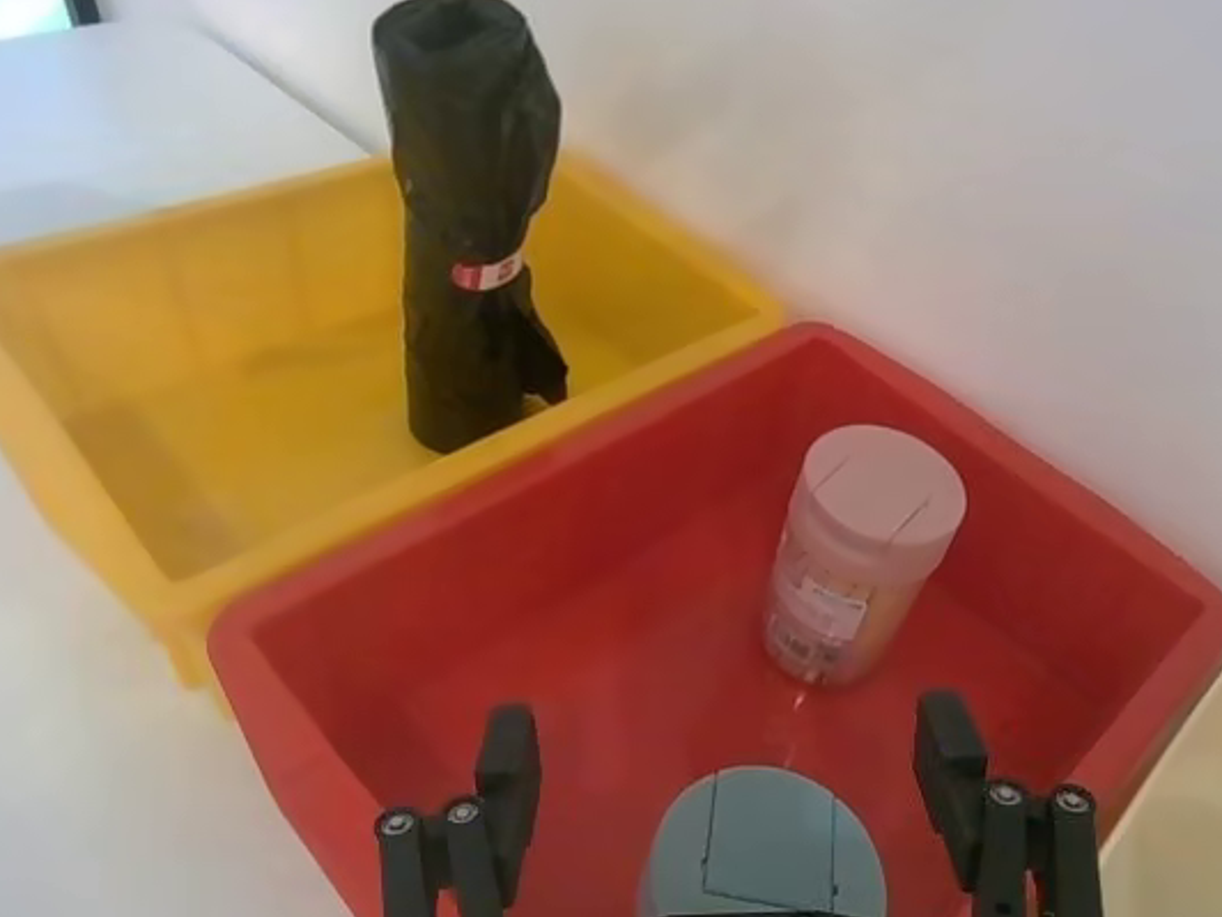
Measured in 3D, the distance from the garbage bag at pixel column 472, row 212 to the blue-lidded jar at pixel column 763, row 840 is 8.0 in.
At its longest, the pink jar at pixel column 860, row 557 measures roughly 3.4 in.
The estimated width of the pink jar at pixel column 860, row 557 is 1.8 in.
